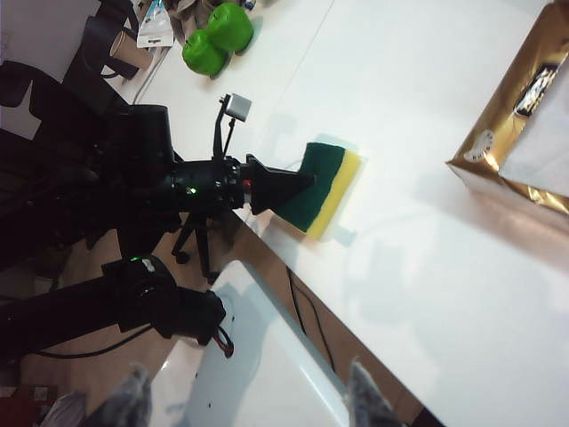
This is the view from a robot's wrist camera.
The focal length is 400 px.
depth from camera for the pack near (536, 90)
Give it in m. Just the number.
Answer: 0.263
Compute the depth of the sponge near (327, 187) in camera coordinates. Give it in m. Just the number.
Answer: 0.458
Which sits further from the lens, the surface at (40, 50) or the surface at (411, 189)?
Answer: surface at (40, 50)
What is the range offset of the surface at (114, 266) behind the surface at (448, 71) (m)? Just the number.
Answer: 0.072
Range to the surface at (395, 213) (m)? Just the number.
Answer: 0.391
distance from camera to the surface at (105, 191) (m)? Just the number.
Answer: 0.395
